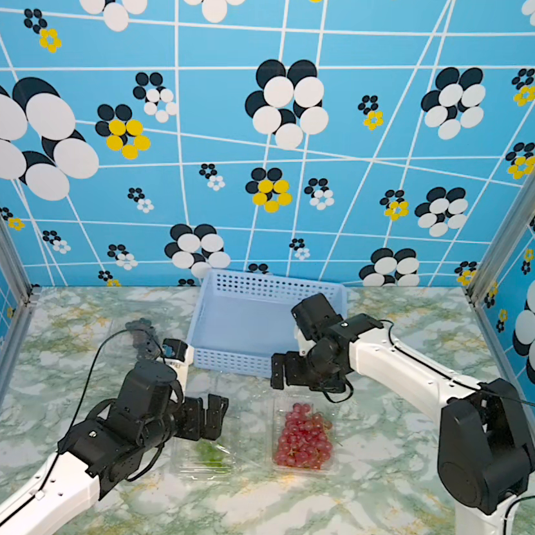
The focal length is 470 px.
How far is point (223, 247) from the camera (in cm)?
117.5
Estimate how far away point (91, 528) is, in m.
0.856
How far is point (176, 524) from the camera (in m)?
0.859
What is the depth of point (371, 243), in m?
1.166
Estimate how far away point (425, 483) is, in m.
0.902
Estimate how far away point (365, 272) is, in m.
1.234
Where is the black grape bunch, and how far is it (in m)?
(142, 335), 1.094 m
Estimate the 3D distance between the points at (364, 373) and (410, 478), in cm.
36.1
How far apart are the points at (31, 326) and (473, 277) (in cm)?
113.0
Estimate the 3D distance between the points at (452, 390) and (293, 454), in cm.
42.5
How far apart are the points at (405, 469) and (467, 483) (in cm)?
41.5
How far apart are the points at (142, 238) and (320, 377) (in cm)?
57.5
